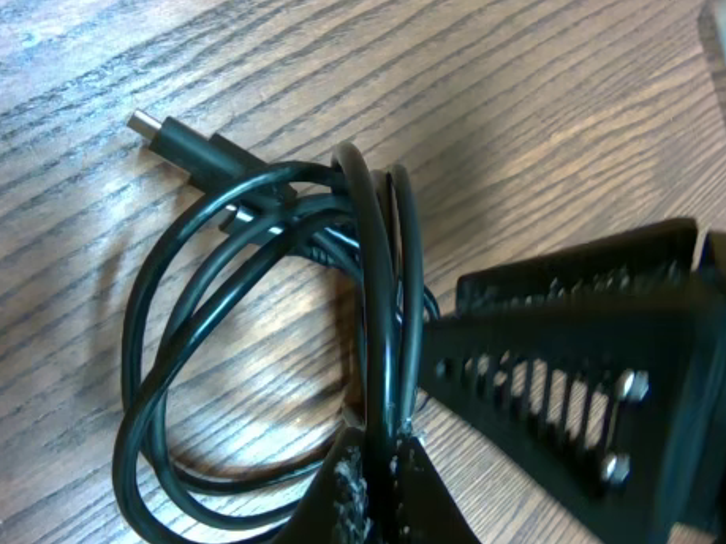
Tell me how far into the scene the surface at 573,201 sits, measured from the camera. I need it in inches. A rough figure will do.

10

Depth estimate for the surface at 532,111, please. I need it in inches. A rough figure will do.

10

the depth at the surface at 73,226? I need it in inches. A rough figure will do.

6

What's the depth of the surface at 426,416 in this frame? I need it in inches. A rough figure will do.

9

